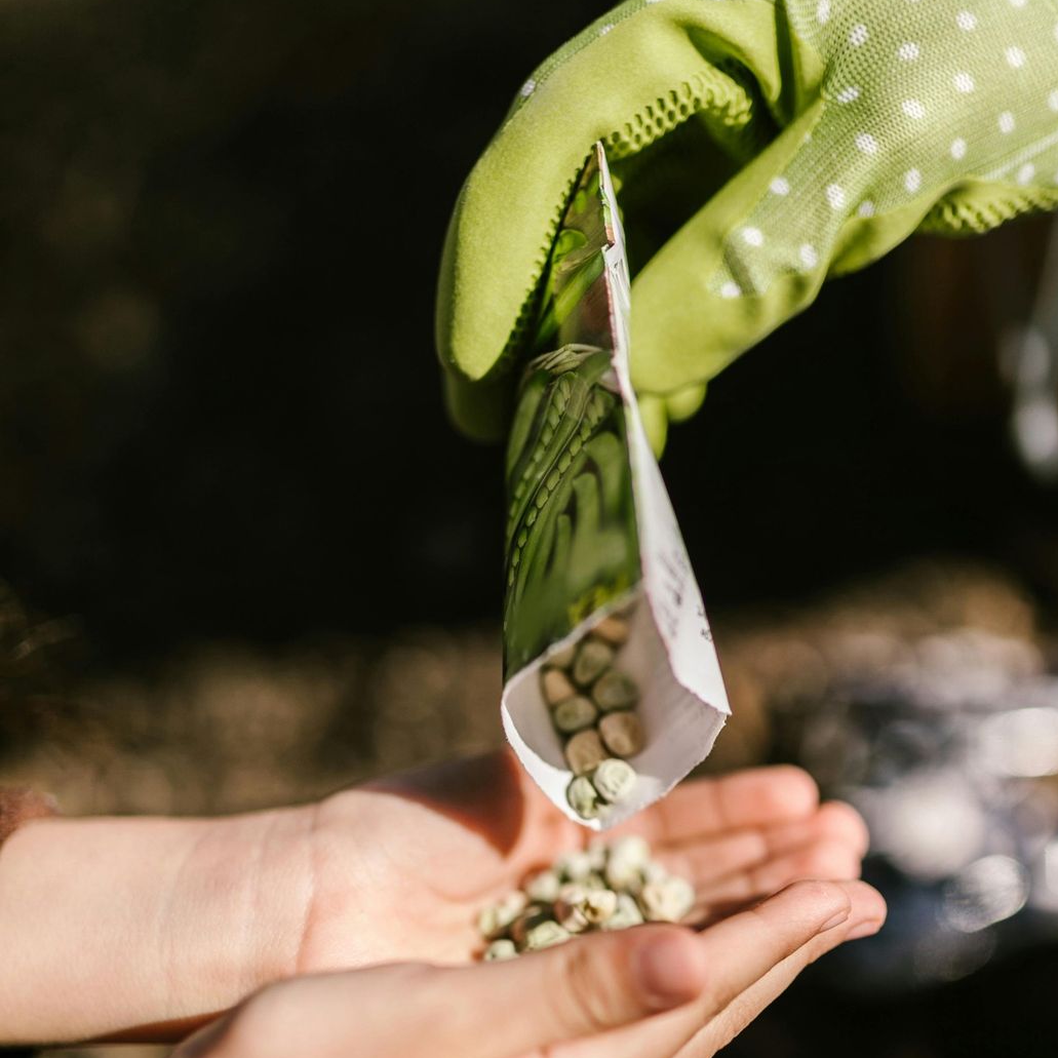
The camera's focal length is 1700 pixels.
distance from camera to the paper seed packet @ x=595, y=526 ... 283 millimeters
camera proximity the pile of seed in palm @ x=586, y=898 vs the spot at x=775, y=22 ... the spot at x=775, y=22
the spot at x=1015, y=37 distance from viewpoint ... 320 millimeters
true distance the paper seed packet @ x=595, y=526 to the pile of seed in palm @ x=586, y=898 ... 109 millimeters
